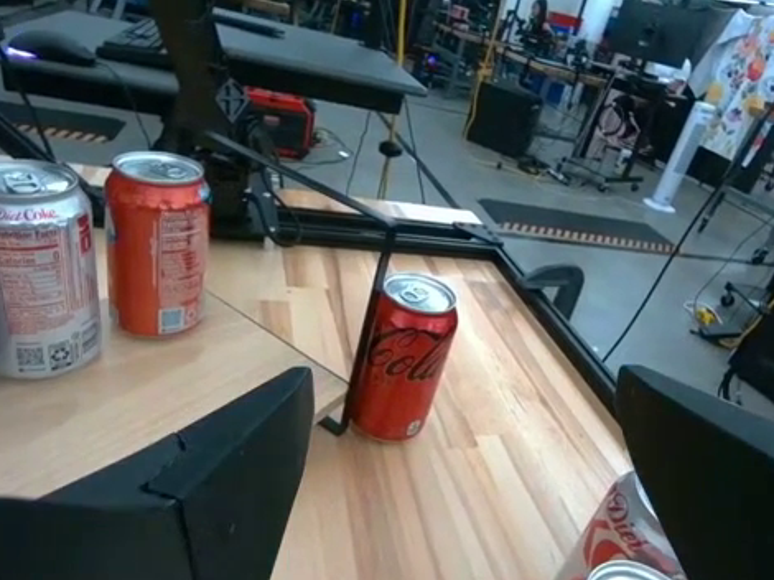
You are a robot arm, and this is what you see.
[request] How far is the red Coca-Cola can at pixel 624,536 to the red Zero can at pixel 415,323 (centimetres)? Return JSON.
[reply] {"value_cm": 17.6}
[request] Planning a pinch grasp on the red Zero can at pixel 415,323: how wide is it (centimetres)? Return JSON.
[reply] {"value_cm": 5.5}
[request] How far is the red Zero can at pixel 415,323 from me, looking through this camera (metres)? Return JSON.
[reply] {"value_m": 0.363}
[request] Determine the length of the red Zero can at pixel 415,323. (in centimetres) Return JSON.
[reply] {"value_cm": 13.0}
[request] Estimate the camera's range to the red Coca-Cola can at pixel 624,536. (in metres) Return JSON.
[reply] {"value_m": 0.260}
